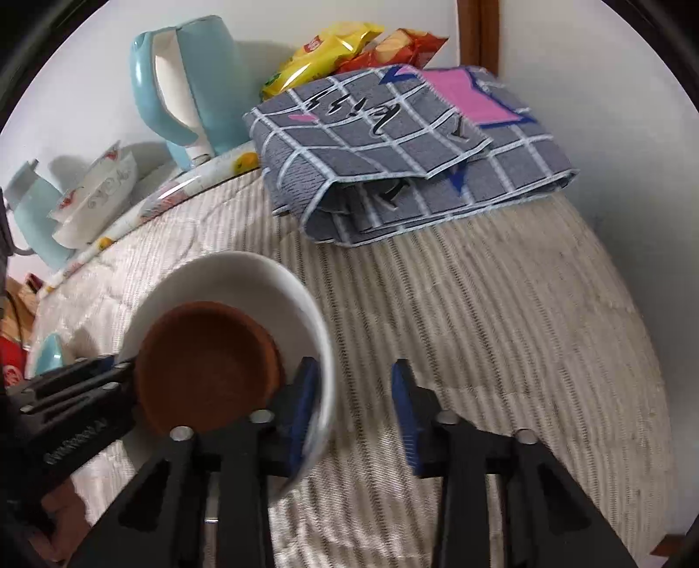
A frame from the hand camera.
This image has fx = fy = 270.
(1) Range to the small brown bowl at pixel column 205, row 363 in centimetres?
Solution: 11.2 cm
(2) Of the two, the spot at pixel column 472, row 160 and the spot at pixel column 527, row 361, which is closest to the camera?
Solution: The spot at pixel column 527, row 361
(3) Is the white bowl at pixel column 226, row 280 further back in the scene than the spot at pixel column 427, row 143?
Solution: No
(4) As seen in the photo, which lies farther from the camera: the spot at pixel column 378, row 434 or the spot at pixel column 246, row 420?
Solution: The spot at pixel column 378, row 434
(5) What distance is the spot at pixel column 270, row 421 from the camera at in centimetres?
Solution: 7.2 cm
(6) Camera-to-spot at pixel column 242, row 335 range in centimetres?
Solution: 11.7 cm
